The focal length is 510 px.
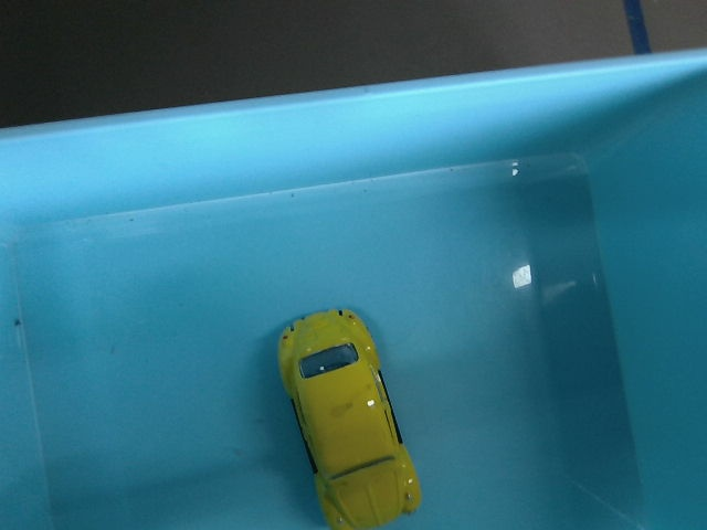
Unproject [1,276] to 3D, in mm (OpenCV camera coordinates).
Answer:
(-169, 6, 243)

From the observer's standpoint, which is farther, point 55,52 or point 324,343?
point 55,52

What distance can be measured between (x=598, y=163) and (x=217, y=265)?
0.683ft

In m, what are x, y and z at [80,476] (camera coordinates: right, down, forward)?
(-0.134, 0.104, 0.248)

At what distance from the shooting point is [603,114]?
22.4 cm

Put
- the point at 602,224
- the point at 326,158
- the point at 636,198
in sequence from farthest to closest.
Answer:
the point at 602,224 > the point at 636,198 > the point at 326,158

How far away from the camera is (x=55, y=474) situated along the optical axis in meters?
0.247

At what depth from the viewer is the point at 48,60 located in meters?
0.257

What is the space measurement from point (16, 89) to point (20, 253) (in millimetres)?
82

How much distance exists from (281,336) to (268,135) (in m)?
0.112

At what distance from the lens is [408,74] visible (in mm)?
273

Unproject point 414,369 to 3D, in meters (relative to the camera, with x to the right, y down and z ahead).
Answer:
(0.031, 0.055, 0.266)

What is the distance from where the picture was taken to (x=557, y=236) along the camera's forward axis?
0.909 ft

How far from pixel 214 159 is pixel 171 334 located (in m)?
0.101

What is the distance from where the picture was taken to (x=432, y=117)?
194 millimetres

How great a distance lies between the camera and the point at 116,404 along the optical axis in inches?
9.89

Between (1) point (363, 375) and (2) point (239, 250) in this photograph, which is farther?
(2) point (239, 250)

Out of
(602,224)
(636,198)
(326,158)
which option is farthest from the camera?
(602,224)

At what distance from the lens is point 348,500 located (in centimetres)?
23.2

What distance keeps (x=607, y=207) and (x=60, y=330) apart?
0.940 ft

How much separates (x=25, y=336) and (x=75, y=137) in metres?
0.138

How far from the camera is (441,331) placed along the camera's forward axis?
0.881ft

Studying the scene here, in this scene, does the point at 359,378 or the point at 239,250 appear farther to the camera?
the point at 239,250
